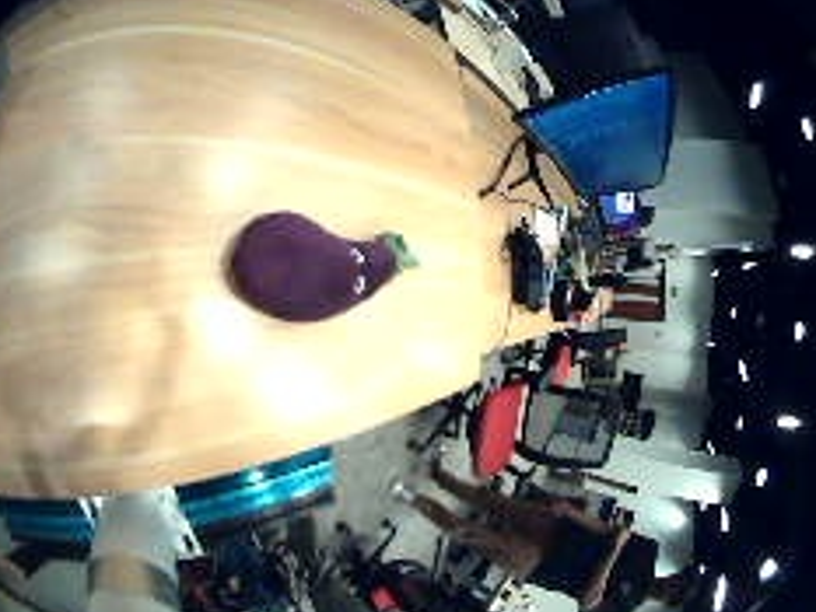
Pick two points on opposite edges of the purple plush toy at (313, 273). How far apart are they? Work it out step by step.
True size ≈ 7.5 cm
Endpoints: (303, 321), (324, 229)
Size in pixels = √((324 - 303)² + (321 - 229)²) = 94 px
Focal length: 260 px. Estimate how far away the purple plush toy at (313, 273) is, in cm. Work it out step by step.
Depth = focal length × true size / size in pixels = 260 × 7.5 / 94 = 20.7 cm
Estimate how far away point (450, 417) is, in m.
1.418
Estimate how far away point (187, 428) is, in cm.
19.8
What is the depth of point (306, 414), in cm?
27.3
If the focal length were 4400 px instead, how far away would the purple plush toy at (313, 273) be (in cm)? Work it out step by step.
Depth = focal length × true size / size in pixels = 4400 × 7.5 / 94 = 351.1 cm
